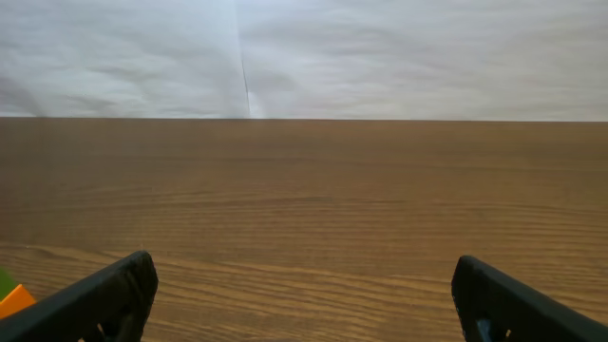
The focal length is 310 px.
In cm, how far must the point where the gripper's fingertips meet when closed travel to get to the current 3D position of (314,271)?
22.4

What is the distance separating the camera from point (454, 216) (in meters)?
0.369

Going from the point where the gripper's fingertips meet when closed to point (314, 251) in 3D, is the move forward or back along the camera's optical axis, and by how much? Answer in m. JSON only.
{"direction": "forward", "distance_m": 0.236}

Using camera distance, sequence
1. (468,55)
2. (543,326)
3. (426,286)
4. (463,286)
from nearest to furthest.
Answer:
(543,326) < (463,286) < (426,286) < (468,55)

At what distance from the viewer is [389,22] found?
51.6cm

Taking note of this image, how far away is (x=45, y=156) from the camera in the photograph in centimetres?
56.4

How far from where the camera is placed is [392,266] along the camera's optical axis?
31.3 centimetres

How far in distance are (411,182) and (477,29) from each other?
289 mm

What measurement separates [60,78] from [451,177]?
810 mm

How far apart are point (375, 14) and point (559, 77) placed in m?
0.328

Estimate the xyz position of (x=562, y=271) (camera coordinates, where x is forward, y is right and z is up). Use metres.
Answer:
(0.296, 0.250, -0.093)

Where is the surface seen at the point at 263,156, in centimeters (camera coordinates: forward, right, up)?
(51.8, -6.5, 3.0)

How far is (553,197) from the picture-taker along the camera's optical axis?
39.0cm

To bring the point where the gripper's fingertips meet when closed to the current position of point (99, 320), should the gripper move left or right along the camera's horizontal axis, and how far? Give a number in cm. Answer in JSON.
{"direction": "left", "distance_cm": 4.8}

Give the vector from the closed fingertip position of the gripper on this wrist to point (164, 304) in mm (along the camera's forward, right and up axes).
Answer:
(187, -128, -90)

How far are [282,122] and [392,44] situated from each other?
249mm

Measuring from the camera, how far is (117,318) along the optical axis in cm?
8.4

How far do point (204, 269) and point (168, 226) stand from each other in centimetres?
9.4

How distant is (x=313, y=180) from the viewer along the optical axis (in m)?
0.450

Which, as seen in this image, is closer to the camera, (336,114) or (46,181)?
(46,181)

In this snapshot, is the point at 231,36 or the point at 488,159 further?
the point at 231,36

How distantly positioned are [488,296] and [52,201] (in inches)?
21.35

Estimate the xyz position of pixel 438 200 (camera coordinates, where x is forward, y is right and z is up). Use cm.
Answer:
(39.5, 17.3, -3.4)

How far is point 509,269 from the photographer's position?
30.2 cm

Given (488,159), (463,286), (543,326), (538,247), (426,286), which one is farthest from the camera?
(488,159)

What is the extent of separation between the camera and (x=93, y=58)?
641mm
